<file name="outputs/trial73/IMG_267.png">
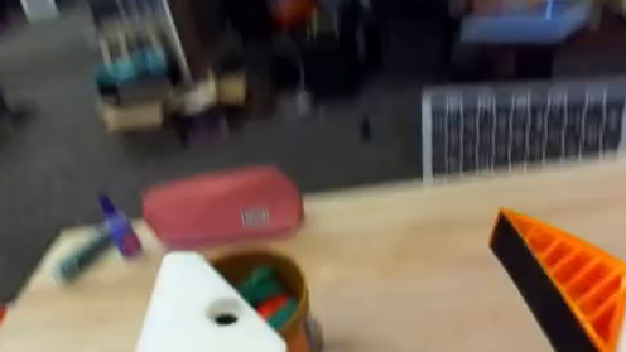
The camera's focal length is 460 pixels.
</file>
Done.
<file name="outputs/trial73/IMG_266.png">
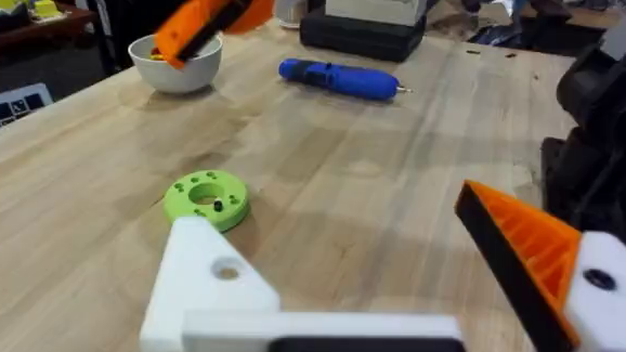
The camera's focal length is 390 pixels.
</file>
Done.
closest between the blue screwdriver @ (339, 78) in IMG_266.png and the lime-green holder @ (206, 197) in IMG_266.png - The lime-green holder.
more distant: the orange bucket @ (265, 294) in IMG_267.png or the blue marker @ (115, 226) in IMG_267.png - The blue marker.
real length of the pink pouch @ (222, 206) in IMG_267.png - 23.3 centimeters.
